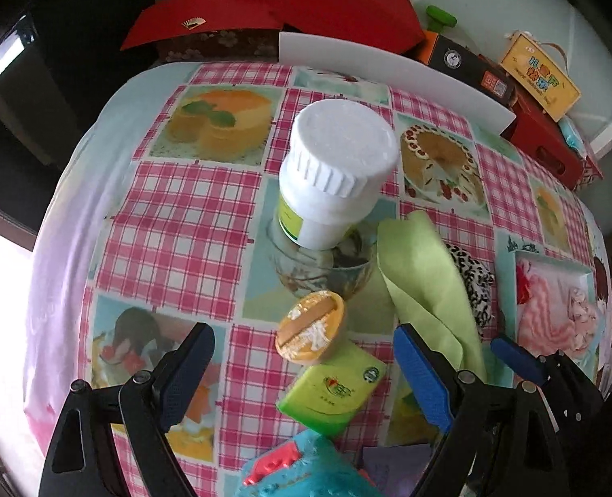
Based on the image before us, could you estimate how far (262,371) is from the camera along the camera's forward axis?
157 millimetres

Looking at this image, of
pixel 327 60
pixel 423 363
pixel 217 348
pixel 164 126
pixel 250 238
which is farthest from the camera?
pixel 327 60

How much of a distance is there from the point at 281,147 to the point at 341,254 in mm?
111

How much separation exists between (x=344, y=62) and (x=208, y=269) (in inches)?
12.98

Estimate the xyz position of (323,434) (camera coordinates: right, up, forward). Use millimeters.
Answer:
(12, -119, 127)

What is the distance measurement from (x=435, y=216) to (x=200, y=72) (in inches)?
12.74

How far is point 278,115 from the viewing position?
0.225m

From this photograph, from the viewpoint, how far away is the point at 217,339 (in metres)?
0.160

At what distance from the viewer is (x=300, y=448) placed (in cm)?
11.4

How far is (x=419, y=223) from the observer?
166 millimetres

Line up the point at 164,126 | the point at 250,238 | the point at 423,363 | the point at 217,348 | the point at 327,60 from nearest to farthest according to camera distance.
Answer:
the point at 423,363
the point at 217,348
the point at 250,238
the point at 164,126
the point at 327,60

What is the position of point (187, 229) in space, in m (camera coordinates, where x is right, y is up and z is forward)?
(-0.092, 0.016, 0.179)

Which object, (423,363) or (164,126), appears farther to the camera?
(164,126)

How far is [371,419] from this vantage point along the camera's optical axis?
0.497 feet

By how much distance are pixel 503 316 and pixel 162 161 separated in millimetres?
351

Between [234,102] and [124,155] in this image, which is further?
[234,102]

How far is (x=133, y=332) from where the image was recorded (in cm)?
14.6

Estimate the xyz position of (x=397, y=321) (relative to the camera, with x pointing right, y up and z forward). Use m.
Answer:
(0.071, -0.056, 0.177)

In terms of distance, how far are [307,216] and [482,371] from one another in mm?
185

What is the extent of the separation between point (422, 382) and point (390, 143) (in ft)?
0.338

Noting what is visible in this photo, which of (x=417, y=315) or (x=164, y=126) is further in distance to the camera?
(x=164, y=126)

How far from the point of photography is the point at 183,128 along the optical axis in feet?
0.681

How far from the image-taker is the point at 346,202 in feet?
0.378
